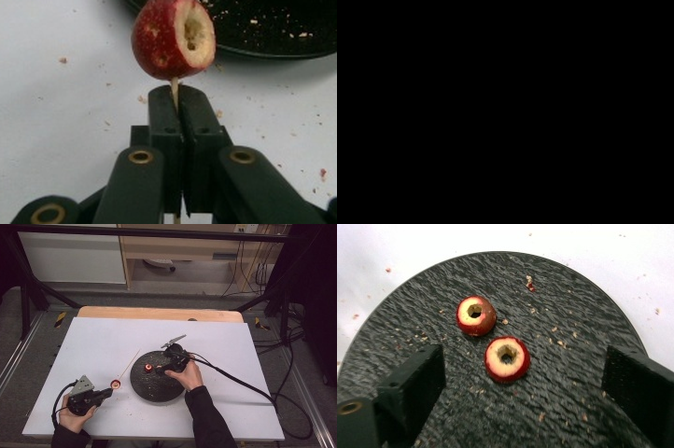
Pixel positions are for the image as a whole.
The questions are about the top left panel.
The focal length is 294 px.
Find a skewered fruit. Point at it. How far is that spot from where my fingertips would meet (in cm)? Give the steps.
Where the fingertips would meet: at (169, 112), depth ≈ 11.4 cm
Skewered fruit: at (173, 37), depth ≈ 7.9 cm
Ahead = object depth − fingertip depth = 7.9 − 11.4 = -3.5 cm
Right of the fingertips ≈ -0.2 cm
Down from the fingertips ≈ -2.3 cm
Straight-line distance = √(ahead² + right² + down²) = √((-3.5)² + (-0.2)² + (-2.3)²) = 4.2 cm
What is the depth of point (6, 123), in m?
0.149
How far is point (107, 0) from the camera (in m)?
0.217
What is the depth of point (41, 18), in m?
0.198
